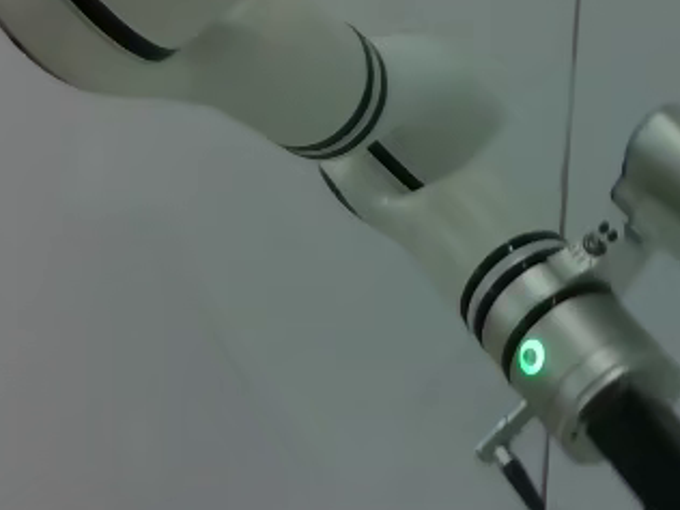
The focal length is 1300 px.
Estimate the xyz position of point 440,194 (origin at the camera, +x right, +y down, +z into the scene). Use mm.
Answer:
(44, -27, 574)

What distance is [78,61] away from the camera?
0.435 m

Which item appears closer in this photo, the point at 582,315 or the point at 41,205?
the point at 582,315

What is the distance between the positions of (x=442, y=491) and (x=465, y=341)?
0.312 feet

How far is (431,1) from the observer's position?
0.755 meters

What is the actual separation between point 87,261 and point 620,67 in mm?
333

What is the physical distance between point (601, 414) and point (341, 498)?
1.033 ft

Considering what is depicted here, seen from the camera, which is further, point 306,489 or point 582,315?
point 306,489

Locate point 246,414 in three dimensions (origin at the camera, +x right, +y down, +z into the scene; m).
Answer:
(-0.056, 0.096, 0.794)

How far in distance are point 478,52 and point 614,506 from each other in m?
0.287

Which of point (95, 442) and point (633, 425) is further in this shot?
point (95, 442)

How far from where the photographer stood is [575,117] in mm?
757

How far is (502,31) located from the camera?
29.68 inches

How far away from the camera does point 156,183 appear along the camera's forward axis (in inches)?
30.75

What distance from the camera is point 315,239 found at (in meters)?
0.777

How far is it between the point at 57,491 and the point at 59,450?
2.5cm

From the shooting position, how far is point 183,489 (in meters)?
0.802

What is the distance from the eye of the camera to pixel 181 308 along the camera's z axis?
78.9 cm

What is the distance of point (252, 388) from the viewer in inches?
31.16

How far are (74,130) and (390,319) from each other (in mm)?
213

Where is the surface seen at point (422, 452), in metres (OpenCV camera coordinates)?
(0.050, 0.121, 0.788)
